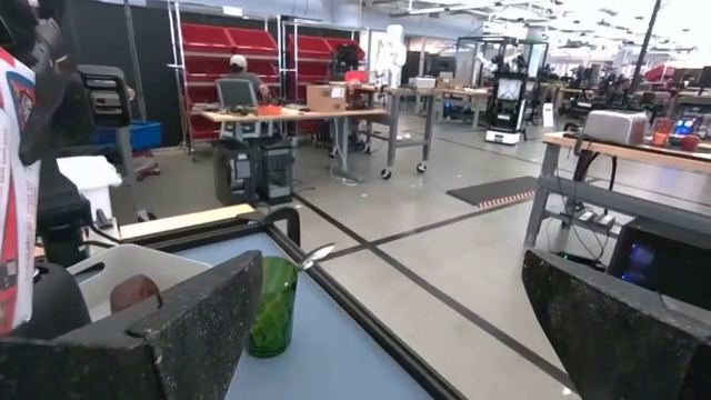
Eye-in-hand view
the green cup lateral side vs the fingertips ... Left
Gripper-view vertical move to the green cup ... Down
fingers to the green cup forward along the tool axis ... 10.6in
